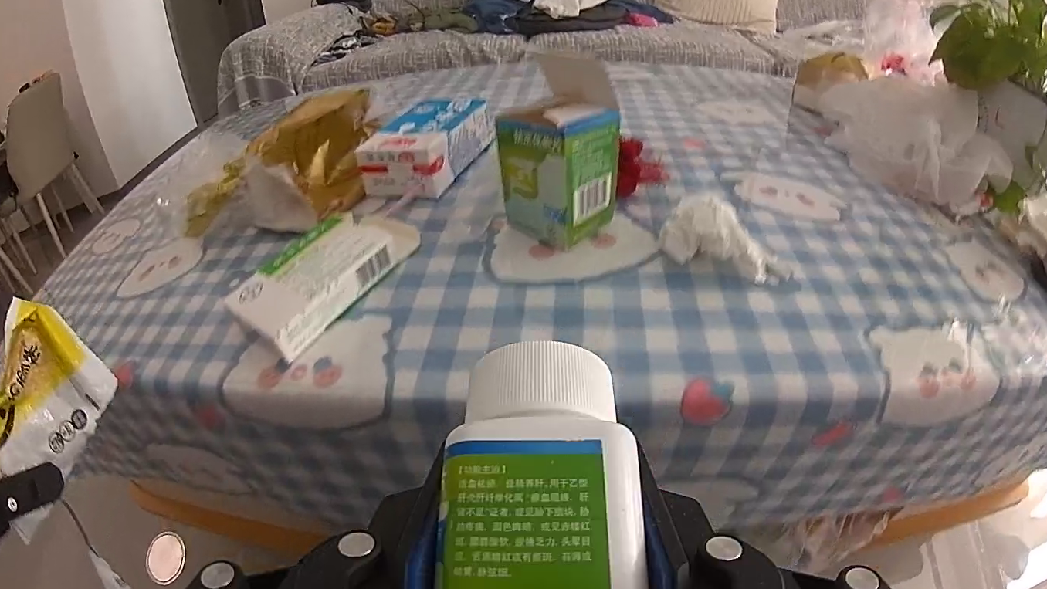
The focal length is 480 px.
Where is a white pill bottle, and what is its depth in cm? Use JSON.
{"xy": [540, 566], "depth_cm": 7.5}
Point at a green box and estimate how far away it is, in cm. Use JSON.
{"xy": [557, 144], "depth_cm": 23.0}
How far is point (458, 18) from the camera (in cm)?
119.5
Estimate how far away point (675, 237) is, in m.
0.247
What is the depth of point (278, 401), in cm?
21.1
